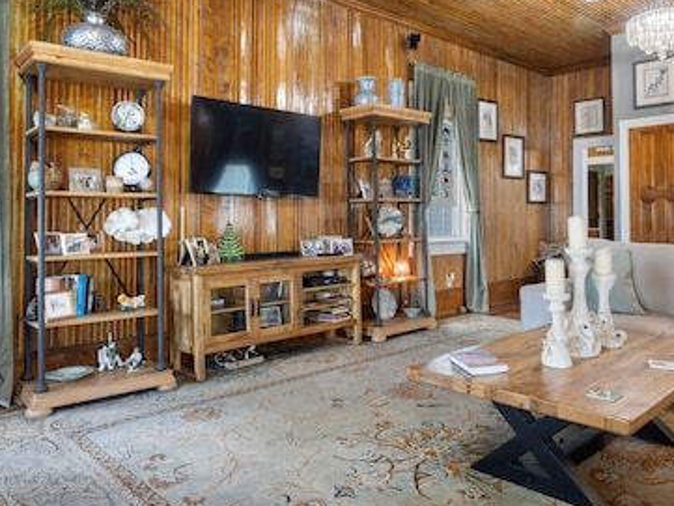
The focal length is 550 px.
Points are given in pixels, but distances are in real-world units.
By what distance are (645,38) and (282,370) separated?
3988mm

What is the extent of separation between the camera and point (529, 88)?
23.9 feet

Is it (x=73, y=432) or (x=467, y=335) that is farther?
(x=467, y=335)

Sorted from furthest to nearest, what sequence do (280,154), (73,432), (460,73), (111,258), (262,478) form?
(460,73) → (280,154) → (111,258) → (73,432) → (262,478)

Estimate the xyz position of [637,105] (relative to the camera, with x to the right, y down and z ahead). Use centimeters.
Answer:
(328, -161, 589)

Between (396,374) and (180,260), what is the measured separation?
5.68ft

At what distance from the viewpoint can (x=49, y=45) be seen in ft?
10.0

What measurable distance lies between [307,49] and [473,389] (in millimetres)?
3740

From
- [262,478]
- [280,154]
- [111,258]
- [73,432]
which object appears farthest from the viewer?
[280,154]

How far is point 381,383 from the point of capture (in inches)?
142

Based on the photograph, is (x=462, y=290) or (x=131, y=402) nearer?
(x=131, y=402)

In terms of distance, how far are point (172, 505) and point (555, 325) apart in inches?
64.9

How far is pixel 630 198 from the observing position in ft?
19.6

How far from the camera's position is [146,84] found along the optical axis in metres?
3.71

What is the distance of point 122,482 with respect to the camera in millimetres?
2320

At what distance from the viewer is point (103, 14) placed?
3.41 metres

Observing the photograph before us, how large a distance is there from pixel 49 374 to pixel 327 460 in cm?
199

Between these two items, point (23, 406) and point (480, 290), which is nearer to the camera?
point (23, 406)

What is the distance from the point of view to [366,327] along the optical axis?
503 centimetres

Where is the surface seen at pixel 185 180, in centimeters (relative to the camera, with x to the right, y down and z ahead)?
(-114, -56, 419)

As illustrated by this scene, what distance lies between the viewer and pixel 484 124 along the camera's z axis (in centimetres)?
667

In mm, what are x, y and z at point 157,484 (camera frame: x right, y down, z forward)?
(-721, 929, 2300)

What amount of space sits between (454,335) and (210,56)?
3155 mm
